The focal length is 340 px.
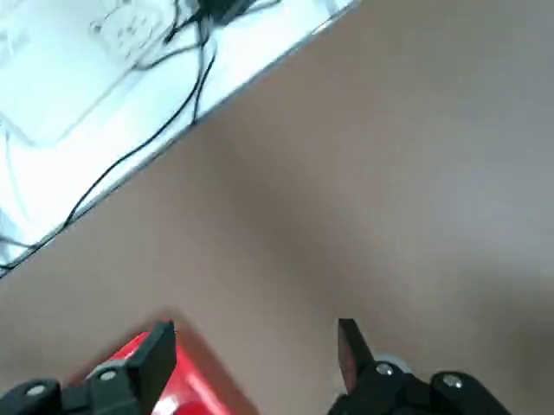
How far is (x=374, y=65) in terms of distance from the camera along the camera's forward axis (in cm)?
50.0

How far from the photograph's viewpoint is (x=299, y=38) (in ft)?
1.668

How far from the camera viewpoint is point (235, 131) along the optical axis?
0.496 m

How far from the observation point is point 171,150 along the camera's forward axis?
0.496 meters

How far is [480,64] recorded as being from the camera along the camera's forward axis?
0.494 metres

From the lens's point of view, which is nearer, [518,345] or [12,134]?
[518,345]

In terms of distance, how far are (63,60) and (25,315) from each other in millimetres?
384

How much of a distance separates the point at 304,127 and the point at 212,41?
196 mm

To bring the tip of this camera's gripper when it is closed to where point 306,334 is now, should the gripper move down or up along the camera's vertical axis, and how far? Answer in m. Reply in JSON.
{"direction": "down", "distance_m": 0.119}

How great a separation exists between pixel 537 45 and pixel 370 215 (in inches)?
14.13

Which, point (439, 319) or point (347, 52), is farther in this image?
point (347, 52)

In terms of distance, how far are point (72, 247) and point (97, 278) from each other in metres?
0.060

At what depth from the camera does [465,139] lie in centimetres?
48.3

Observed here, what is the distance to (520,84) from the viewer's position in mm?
489

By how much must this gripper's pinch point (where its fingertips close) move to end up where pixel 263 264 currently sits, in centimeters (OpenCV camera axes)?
(-1.2, 2.5, 31.9)

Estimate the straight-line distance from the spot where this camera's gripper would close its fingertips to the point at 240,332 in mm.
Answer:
336

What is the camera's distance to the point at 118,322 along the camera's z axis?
18.61 inches

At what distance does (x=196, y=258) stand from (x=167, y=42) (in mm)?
333

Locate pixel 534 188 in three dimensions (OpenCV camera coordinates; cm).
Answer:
(36.5, -3.0, 47.3)

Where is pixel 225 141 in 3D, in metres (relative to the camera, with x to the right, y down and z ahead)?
(-0.078, -0.100, 0.495)

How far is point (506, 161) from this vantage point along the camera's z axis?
47.8 centimetres

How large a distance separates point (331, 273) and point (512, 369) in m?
0.274

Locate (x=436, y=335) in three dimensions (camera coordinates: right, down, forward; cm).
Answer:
(21.8, 17.3, 45.7)

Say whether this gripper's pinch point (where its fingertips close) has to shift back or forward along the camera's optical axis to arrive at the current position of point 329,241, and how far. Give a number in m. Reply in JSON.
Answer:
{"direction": "forward", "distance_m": 0.320}
